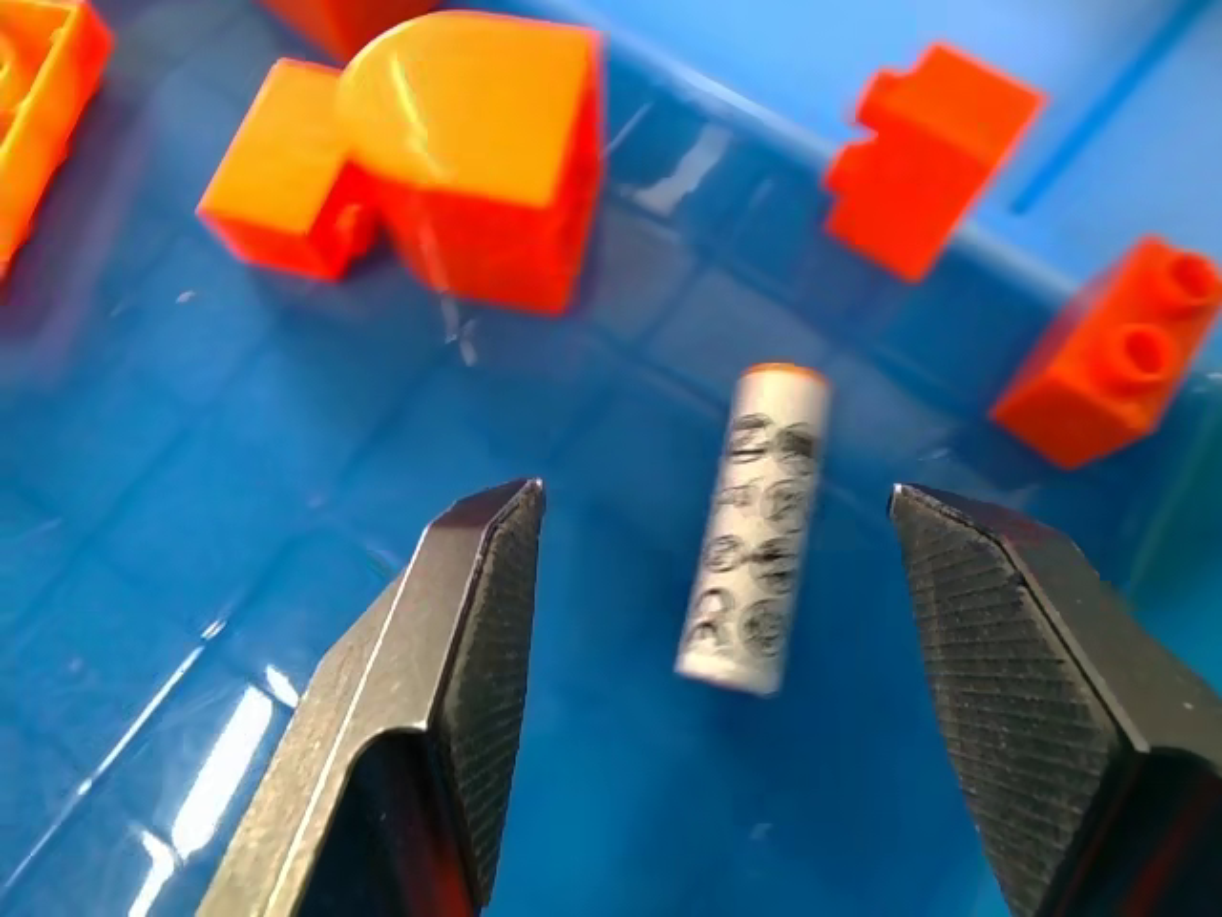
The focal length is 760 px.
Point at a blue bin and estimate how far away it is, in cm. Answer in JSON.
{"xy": [235, 440], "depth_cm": 14.2}
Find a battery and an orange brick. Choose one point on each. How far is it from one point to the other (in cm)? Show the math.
Battery: at (745, 593), depth ~ 11.9 cm
Orange brick: at (1096, 383), depth ~ 11.8 cm
Difference across the image ~ 6.5 cm
Depth difference = 11.9 - 11.8 = 0.1 cm
Straight-line distance = sqrt(difference across the image**2 + depth difference**2) = sqrt(6.5**2 + 0.1**2) = 6.5 cm
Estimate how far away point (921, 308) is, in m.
0.147
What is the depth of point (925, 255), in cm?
14.0
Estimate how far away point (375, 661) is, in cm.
6.5
